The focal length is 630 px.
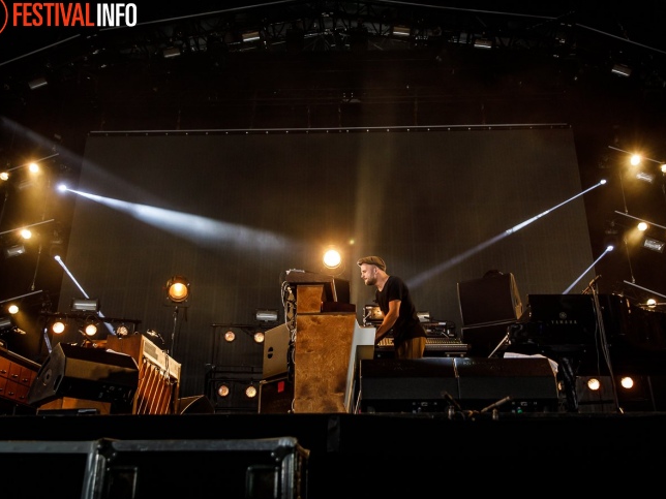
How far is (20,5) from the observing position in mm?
9029

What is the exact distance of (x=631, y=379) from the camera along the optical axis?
28.0 ft

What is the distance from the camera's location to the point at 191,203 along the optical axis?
10721 mm

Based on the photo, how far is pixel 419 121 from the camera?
1119cm

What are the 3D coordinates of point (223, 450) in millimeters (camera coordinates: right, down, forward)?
(-361, 667, 2106)

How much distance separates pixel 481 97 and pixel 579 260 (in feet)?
11.1

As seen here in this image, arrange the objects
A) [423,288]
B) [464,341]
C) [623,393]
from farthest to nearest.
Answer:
[423,288]
[623,393]
[464,341]

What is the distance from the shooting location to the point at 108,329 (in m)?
10.1

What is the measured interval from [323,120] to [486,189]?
10.3ft

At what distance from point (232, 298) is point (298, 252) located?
1282 millimetres

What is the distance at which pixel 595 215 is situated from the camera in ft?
34.4

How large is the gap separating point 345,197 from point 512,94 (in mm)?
3561

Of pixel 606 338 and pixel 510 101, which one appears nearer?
pixel 606 338

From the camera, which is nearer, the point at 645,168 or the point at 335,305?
the point at 335,305

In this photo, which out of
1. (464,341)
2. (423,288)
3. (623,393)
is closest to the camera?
(464,341)

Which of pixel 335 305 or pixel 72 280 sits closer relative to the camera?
pixel 335 305

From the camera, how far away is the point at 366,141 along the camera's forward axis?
11.0 meters

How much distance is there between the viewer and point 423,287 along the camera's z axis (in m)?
9.98

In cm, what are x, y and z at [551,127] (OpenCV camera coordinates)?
(380, -212, 1091)

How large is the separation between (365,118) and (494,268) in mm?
3524

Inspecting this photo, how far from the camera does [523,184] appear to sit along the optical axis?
34.6 feet

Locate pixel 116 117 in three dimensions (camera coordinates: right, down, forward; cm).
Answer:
(-395, -242, 1161)

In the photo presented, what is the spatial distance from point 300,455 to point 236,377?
306 inches
